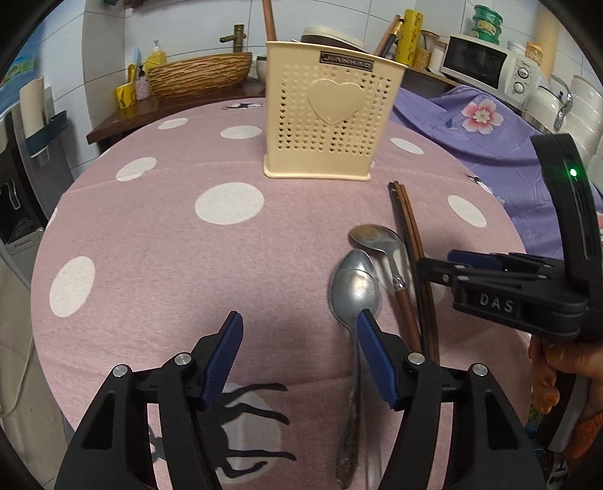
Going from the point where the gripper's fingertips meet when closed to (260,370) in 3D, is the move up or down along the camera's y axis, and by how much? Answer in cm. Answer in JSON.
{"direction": "down", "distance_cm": 3.6}

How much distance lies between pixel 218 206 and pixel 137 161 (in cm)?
21.0

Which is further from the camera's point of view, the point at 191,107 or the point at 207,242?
the point at 191,107

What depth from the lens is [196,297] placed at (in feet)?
0.501

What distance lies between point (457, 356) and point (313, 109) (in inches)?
10.07

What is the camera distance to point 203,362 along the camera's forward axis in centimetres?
7.1

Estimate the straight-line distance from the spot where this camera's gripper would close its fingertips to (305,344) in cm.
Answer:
2.5

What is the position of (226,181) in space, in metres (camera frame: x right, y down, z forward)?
(-0.085, -0.082, 0.247)

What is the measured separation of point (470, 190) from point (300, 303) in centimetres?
37.2

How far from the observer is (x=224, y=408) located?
0.107 meters

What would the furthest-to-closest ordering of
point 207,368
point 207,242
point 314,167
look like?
point 314,167
point 207,242
point 207,368

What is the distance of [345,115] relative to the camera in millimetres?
205

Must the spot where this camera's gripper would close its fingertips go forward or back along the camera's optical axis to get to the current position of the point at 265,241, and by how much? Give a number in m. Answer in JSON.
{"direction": "forward", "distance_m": 0.063}

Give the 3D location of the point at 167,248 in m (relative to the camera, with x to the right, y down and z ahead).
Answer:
(-0.116, -0.004, 0.177)

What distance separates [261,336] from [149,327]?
82mm

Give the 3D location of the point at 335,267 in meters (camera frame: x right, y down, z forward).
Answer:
(0.027, 0.011, 0.183)

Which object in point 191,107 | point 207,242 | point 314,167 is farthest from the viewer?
point 191,107

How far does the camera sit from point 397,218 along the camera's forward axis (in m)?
0.233

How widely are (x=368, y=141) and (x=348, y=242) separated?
0.127 meters

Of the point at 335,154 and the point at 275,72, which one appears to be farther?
the point at 335,154

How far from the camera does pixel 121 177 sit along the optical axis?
24.8cm

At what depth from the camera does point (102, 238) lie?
0.572ft

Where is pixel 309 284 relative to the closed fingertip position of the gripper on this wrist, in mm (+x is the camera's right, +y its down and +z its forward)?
(6, -12, 40)

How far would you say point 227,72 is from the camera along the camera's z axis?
1.746ft

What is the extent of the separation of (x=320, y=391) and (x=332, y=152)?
23.2 cm

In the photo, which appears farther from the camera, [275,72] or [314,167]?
[314,167]

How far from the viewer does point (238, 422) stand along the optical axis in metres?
0.103
